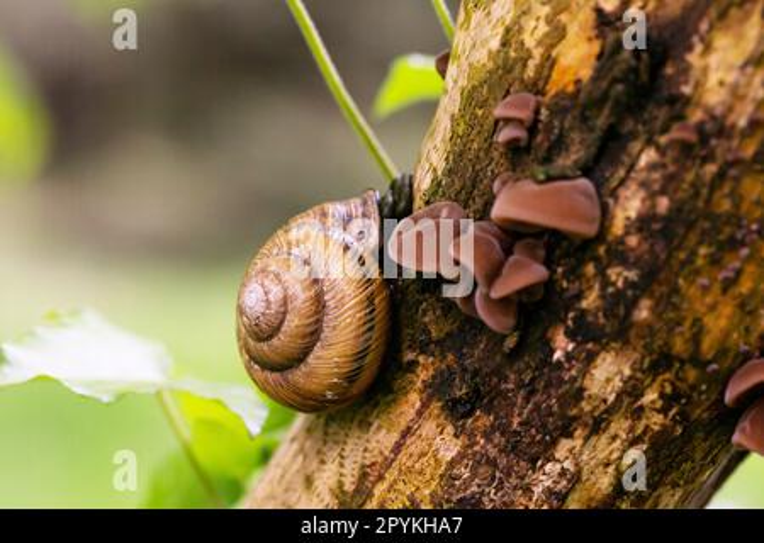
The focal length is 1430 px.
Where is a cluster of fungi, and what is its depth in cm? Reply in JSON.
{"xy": [505, 229], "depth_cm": 23.0}
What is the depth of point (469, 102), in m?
0.240
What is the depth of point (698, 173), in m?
0.216
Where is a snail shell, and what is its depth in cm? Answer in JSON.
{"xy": [316, 307], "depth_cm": 25.7}
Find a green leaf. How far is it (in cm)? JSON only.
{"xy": [213, 457], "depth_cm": 31.4}
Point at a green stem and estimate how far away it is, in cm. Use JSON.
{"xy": [187, 445], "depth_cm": 31.1}
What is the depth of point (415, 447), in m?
0.247
